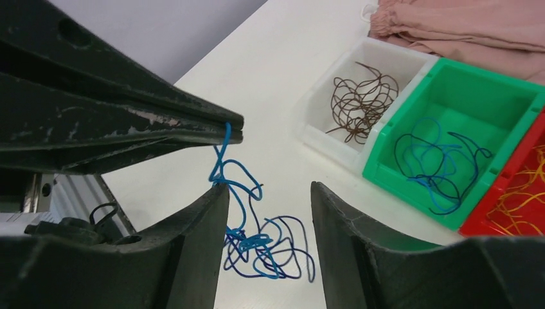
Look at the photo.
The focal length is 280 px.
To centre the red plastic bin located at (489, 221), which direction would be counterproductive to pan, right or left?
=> left
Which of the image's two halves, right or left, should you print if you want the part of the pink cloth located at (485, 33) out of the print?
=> left
